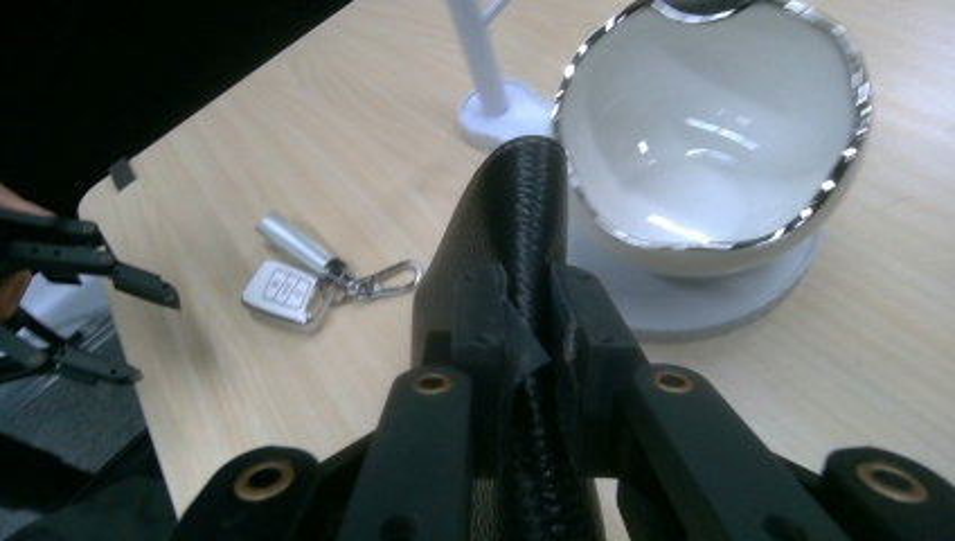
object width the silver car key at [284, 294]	38 millimeters
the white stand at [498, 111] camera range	357 millimeters
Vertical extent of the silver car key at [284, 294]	18 millimeters
